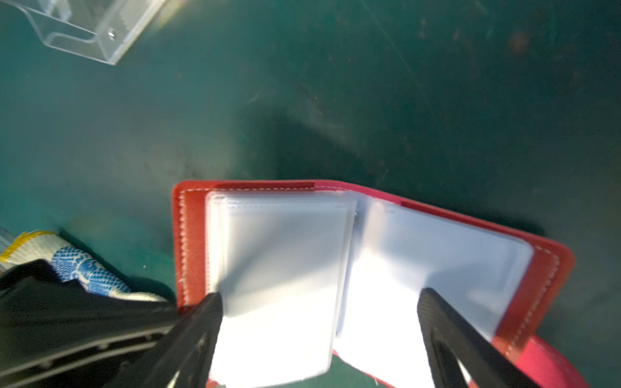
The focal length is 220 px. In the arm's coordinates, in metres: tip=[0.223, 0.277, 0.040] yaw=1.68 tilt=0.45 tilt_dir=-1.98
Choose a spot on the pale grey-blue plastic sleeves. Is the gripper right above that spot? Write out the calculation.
Pale grey-blue plastic sleeves: pixel (285, 262)
Where the gripper would land: (324, 305)
Offset right in the picture ≈ -0.014 m
Offset up in the picture ≈ 0.022 m
Picture right, in the arm's axes = (cos(yaw), sin(yaw)) = (cos(1.68), sin(1.68)) = (-0.109, 0.994)
Picture up, in the arm's axes = (-sin(yaw), cos(yaw)) = (-0.994, -0.109)
Move = offset right * picture right + offset up * picture up = -0.014 * (-0.109, 0.994) + 0.022 * (-0.994, -0.109) = (-0.020, -0.016) m
Target = tip + move = (0.223, 0.277) + (-0.020, -0.016) = (0.203, 0.261) m
Length of the move = sqrt((-0.020)^2 + (-0.016)^2) = 0.026 m
Lined up (within 0.02 m)? 0.026 >= 0.02, so no
